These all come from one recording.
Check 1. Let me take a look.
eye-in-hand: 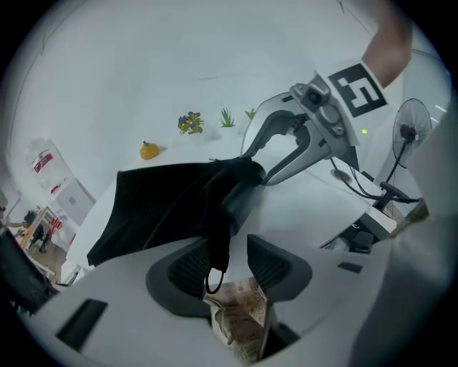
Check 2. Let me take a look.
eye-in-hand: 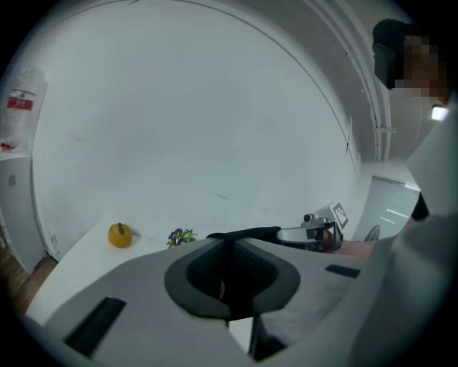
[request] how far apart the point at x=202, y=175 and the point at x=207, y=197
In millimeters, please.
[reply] 94
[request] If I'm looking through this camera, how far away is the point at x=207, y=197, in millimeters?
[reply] 455
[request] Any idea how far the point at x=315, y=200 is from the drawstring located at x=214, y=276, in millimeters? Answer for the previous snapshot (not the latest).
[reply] 213
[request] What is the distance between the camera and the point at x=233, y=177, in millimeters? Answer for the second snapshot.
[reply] 480
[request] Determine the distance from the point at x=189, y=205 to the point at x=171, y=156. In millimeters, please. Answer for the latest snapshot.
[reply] 212
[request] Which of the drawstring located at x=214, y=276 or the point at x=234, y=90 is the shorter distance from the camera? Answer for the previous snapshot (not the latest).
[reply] drawstring located at x=214, y=276
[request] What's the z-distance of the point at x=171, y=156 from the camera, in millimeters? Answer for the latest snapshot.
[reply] 376
